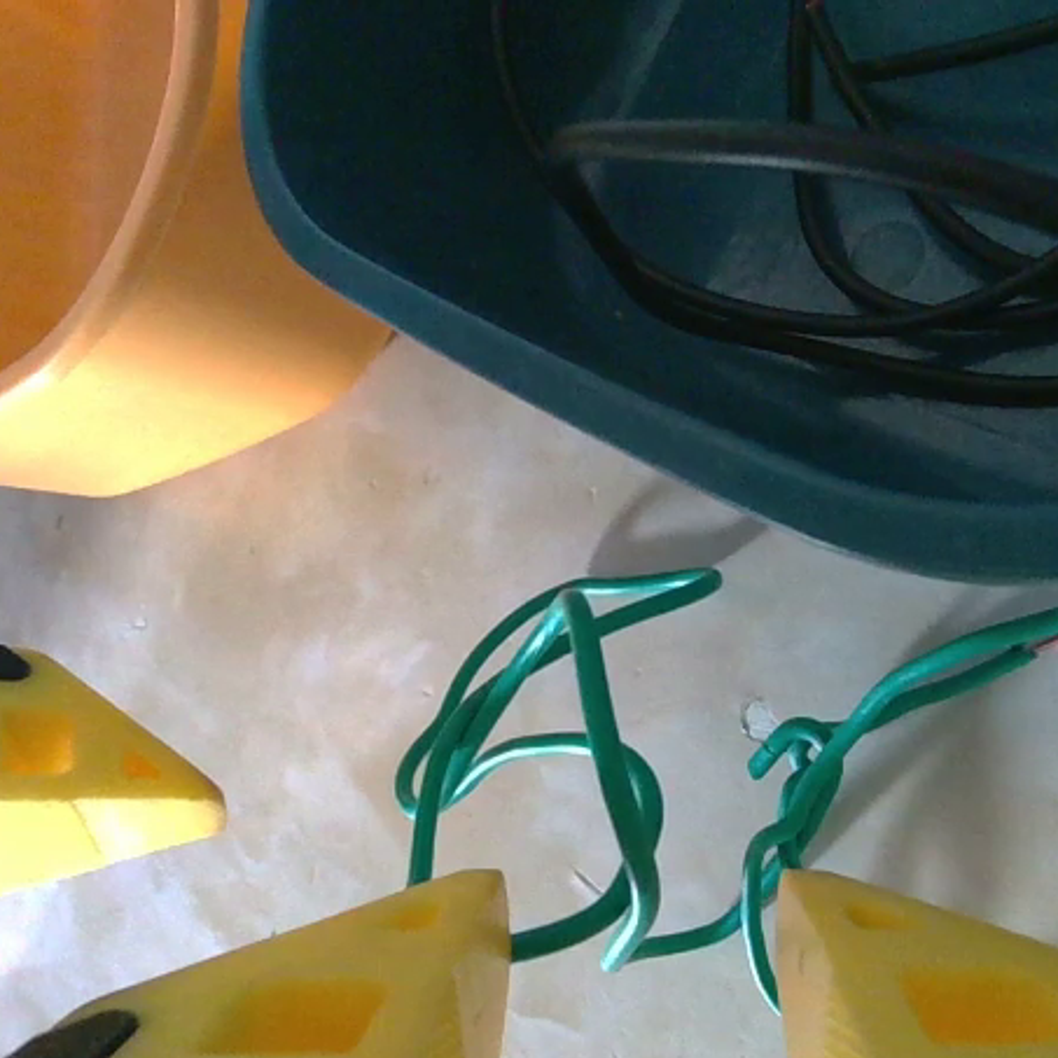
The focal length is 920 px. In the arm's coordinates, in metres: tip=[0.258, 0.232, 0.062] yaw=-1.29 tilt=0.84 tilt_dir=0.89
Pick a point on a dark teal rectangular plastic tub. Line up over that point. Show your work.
Dark teal rectangular plastic tub: pixel (395, 185)
Where the gripper would land: (830, 867)
Error right in the image ≈ -0.046 m
Error up in the image ≈ 0.102 m
Image right, in the arm's axes = (cos(yaw), sin(yaw)) = (cos(-1.29), sin(-1.29)) = (0.277, -0.961)
Image up, in the arm's axes = (-sin(yaw), cos(yaw)) = (0.961, 0.277)
Move = error right · image right + error up · image up = -0.046 · (0.277, -0.961) + 0.102 · (0.961, 0.277) = (0.085, 0.072) m
New position = tip + move = (0.258, 0.232) + (0.085, 0.072) = (0.343, 0.304) m
Length of the move = √(0.085² + 0.072²) = 0.111 m
Lined up to begin with (within 0.02 m)? 0.111 ≥ 0.02, so no
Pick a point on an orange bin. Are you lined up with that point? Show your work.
Orange bin: pixel (106, 325)
Where the gripper would land: (830, 867)
Error right in the image ≈ -0.092 m
Error up in the image ≈ 0.085 m
Image right, in the arm's axes = (cos(yaw), sin(yaw)) = (cos(-1.29), sin(-1.29)) = (0.277, -0.961)
Image up, in the arm's axes = (-sin(yaw), cos(yaw)) = (0.961, 0.277)
Move = error right · image right + error up · image up = -0.092 · (0.277, -0.961) + 0.085 · (0.961, 0.277) = (0.056, 0.112) m
New position = tip + move = (0.258, 0.232) + (0.056, 0.112) = (0.314, 0.344) m
Length of the move = √(0.056² + 0.112²) = 0.125 m
Lined up (within 0.02 m)? 0.125 ≥ 0.02, so no
